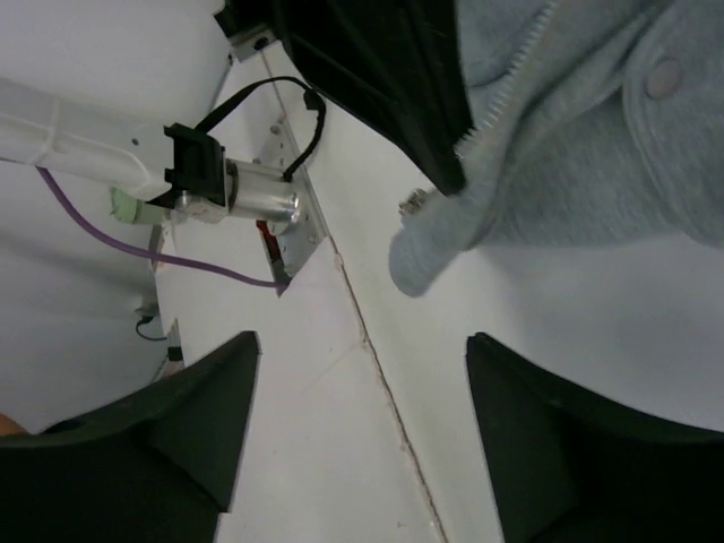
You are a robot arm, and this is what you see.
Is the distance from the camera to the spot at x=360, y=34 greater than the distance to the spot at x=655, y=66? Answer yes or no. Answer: no
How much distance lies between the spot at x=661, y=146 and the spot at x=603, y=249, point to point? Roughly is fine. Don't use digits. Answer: seventy-seven millimetres
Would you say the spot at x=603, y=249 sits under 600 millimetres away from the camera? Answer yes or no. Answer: yes
